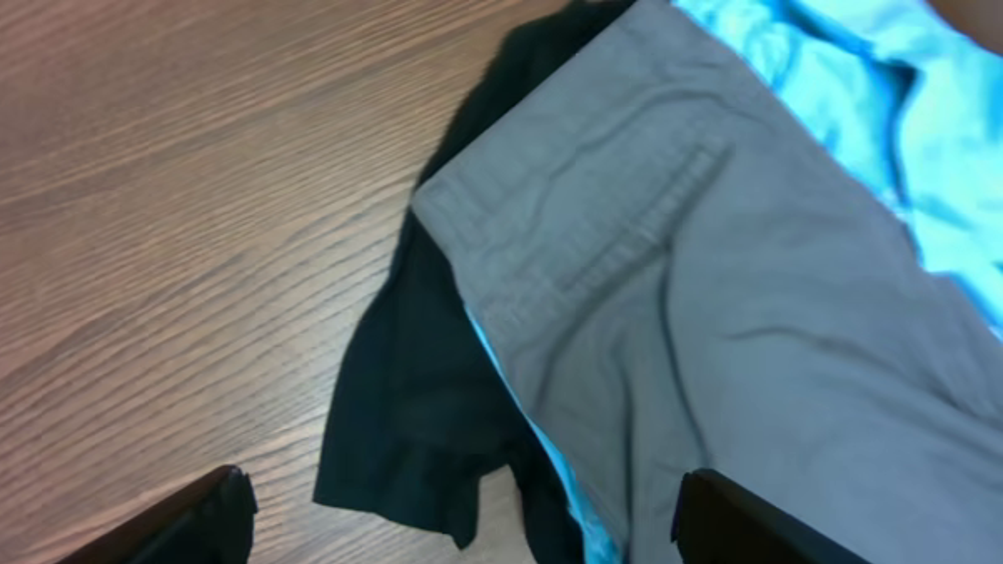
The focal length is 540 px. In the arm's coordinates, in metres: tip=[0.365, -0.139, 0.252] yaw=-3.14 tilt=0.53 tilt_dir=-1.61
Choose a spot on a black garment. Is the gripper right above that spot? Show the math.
Black garment: pixel (421, 401)
Where the gripper would land: (454, 394)
Offset right in the image ≈ -0.020 m
Offset up in the image ≈ -0.004 m
Image right, in the arm's axes = (cos(yaw), sin(yaw)) = (cos(-3.14), sin(-3.14)) = (-1.000, -0.002)
Image up, in the arm's axes = (-sin(yaw), cos(yaw)) = (0.002, -1.000)
Move = offset right × image right + offset up × image up = -0.020 × (-1.000, -0.002) + (-0.004) × (0.002, -1.000) = (0.020, 0.004) m
New position = tip + move = (0.365, -0.139) + (0.020, 0.004) = (0.385, -0.135) m
Length of the move = √(0.020² + 0.004²) = 0.02040 m
Lined up (within 0.02 m)? 0.02040 ≥ 0.02, so no
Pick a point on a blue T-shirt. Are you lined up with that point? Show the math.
Blue T-shirt: pixel (836, 84)
Where the gripper would land: (454, 394)
Offset right in the image ≈ 0.238 m
Offset up in the image ≈ 0.196 m
Image right, in the arm's axes = (cos(yaw), sin(yaw)) = (cos(-3.14), sin(-3.14)) = (-1.000, -0.002)
Image up, in the arm's axes = (-sin(yaw), cos(yaw)) = (0.002, -1.000)
Move = offset right × image right + offset up × image up = 0.238 × (-1.000, -0.002) + 0.196 × (0.002, -1.000) = (-0.238, -0.196) m
New position = tip + move = (0.365, -0.139) + (-0.238, -0.196) = (0.127, -0.335) m
Length of the move = √((-0.238)² + (-0.196)²) = 0.308 m
Lined up (within 0.02 m)? 0.308 ≥ 0.02, so no
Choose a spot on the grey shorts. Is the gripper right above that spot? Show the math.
Grey shorts: pixel (736, 301)
Where the gripper would land: (454, 394)
Offset right in the image ≈ 0.168 m
Offset up in the image ≈ 0.058 m
Image right, in the arm's axes = (cos(yaw), sin(yaw)) = (cos(-3.14), sin(-3.14)) = (-1.000, -0.002)
Image up, in the arm's axes = (-sin(yaw), cos(yaw)) = (0.002, -1.000)
Move = offset right × image right + offset up × image up = 0.168 × (-1.000, -0.002) + 0.058 × (0.002, -1.000) = (-0.168, -0.058) m
New position = tip + move = (0.365, -0.139) + (-0.168, -0.058) = (0.197, -0.197) m
Length of the move = √((-0.168)² + (-0.058)²) = 0.178 m
Lined up (within 0.02 m)? 0.178 ≥ 0.02, so no
